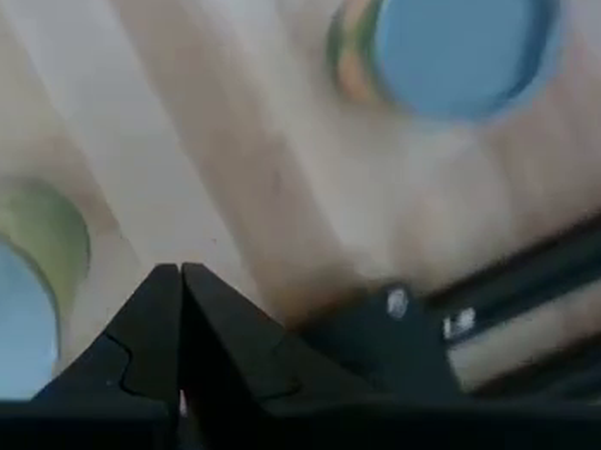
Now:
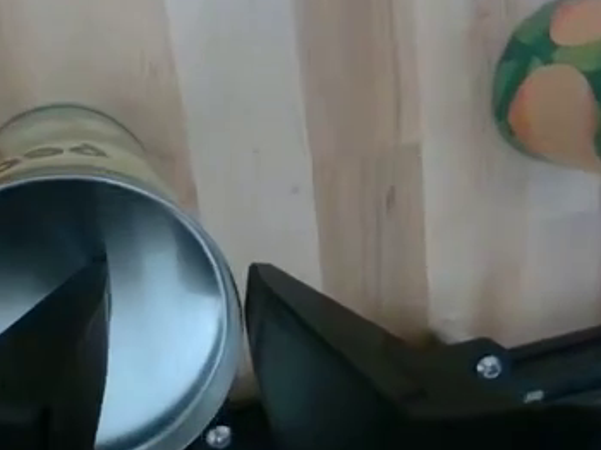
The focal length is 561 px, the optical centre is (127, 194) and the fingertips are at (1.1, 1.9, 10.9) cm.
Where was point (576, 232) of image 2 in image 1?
[465, 168]
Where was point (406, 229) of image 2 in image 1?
[300, 206]
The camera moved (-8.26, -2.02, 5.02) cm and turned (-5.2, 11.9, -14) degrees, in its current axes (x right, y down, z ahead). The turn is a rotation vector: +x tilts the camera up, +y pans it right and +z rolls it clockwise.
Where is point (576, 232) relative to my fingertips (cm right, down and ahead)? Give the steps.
Same point in image 1: (465, 168)
Lens distortion: small
With the camera's turn undone = (465, 168) rotated by (5.2, -11.9, 14) degrees = (326, 184)
Parallax in x = 326 − 576 = -250 px
Pixels from centre = 326 − 127 = 199 px
Depth = (focal length × move right − pixels from centre × move ahead) / parallax = (561 × (-8.26) − 199 × 5.02) / (-250) = (-4633.86 − 998.98) / (-250) = -5632.84 / (-250) = 22.5 cm
Right of the camera ≈ 18.3 cm
Down from the camera ≈ 1.6 cm
Offset = (right, down, depth) − fingertips = (18.3, 1.6, 22.5) − (1.1, 1.9, 10.9) = (17.2, -0.3, 11.6) cm
Between the fingers? no
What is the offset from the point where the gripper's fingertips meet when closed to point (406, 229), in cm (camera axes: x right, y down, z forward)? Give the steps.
Same point in image 1: (300, 206)
Lens distortion: small
With the camera's turn undone = (300, 206) rotated by (5.2, -11.9, 14) degrees = (178, 182)
Parallax in x = 178 − 406 = -228 px
Pixels from centre = 178 − 127 = 51 px
Depth = (focal length × move right − pixels from centre × move ahead) / parallax = (561 × (-8.26) − 51 × 5.02) / (-228) = (-4633.86 − 256.02) / (-228) = -4889.88 / (-228) = 21.4 cm
Right of the camera = (x − centre x) × depth / focal length = (406 − 127) × 21.4 / 561 = 10.6 cm
Down from the camera = (y − centre y) × depth / focal length = (229 − 194) × 21.4 / 561 = 1.3 cm
Offset = (right, down, depth) − fingertips = (10.6, 1.3, 21.4) − (1.1, 1.9, 10.9) = (9.5, -0.6, 10.5) cm
Between the fingers? no
